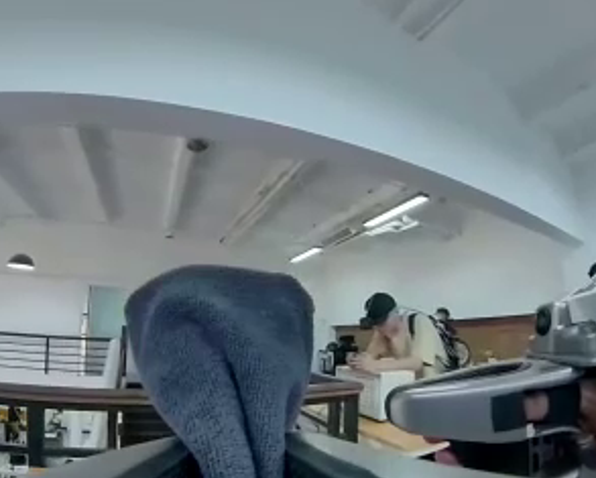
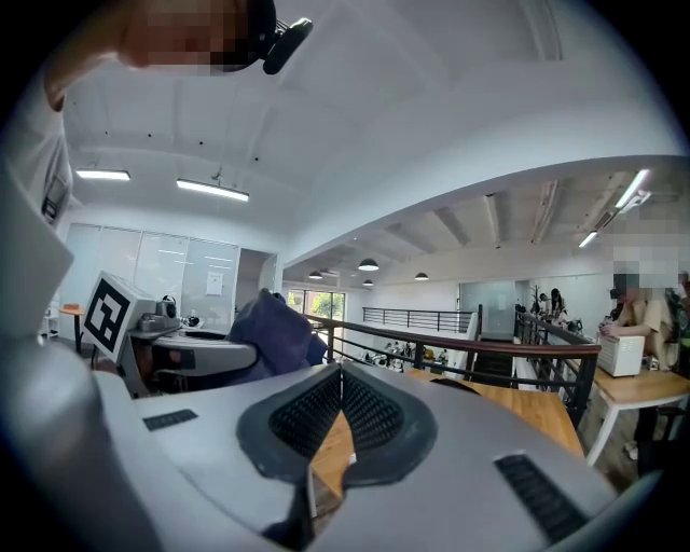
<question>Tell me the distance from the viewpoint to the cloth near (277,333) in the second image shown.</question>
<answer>0.16 m</answer>
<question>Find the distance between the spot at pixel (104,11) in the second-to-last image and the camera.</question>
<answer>1.20 m</answer>
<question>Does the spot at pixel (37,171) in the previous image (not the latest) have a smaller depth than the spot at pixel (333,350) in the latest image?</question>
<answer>No</answer>
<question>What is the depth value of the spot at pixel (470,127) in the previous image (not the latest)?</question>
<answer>2.22 m</answer>
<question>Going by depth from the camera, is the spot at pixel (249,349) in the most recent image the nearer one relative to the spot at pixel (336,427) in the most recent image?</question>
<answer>Yes</answer>
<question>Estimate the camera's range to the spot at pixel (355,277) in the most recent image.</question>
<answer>7.48 m</answer>
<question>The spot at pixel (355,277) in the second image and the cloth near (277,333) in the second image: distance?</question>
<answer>7.35 m</answer>
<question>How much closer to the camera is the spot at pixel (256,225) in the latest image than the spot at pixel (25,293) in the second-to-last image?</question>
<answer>1.04 m</answer>
